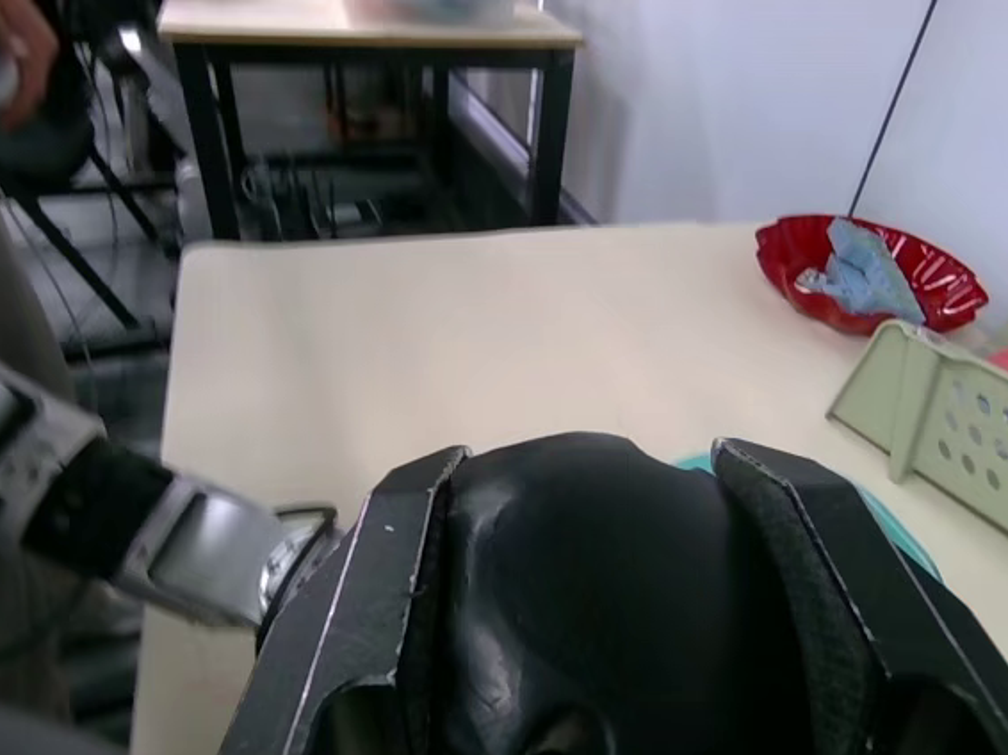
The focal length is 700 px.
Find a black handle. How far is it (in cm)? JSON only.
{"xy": [597, 624], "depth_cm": 6.9}
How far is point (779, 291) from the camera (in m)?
0.739
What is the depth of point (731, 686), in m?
0.067
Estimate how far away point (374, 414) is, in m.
0.550
